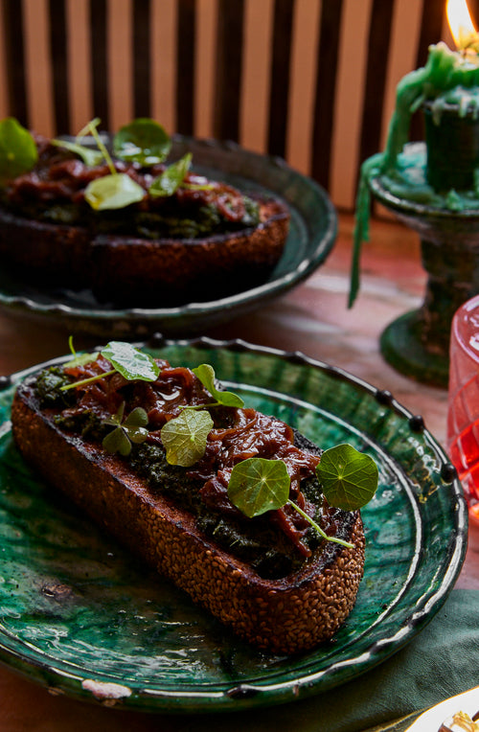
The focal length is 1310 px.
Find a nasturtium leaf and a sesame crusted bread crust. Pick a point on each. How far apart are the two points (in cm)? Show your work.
Nasturtium leaf: pixel (347, 477), depth ≈ 44.5 cm
Sesame crusted bread crust: pixel (187, 547), depth ≈ 45.3 cm
Offset across the image ≈ 6.0 cm
Depth offset = 45.3 - 44.5 = 0.8 cm
Total distance = sqrt(offset across the image^2 + depth offset^2) = sqrt(6.0^2 + 0.8^2) = 6.1 cm
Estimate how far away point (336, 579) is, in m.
0.436
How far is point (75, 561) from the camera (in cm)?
47.5
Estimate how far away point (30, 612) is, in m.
0.449
